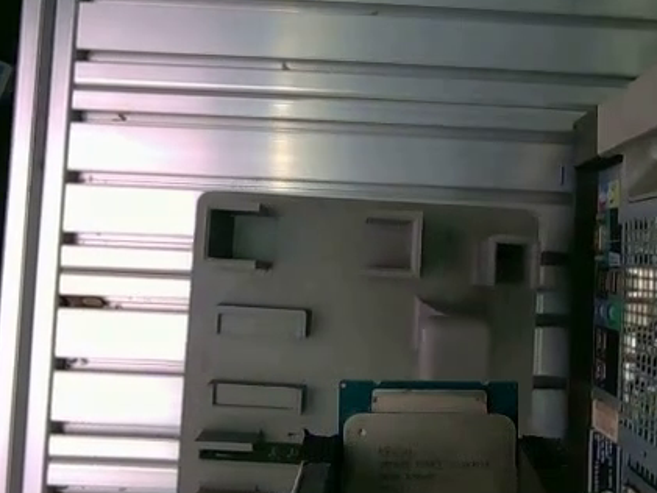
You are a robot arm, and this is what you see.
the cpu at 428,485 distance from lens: 15.1 cm
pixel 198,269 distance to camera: 39.7 cm
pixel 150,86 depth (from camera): 41.0 cm
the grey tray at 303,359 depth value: 39.0 cm
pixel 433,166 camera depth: 39.3 cm
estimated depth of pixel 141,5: 41.1 cm
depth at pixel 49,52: 41.8 cm
